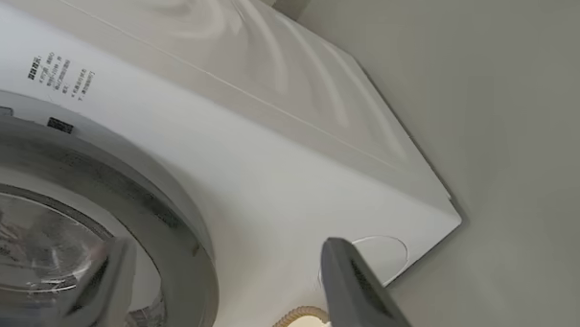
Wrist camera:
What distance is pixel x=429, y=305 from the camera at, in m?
The camera is 0.595 meters from pixel x=429, y=305.

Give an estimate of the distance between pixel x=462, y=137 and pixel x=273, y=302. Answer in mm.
My estimate is 323 millimeters.

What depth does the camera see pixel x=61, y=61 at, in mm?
342 millimeters.

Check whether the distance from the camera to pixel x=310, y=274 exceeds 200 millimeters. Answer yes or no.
yes

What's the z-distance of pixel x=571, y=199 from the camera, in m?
Depth: 0.508 meters.

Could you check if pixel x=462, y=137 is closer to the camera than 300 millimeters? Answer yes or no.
no

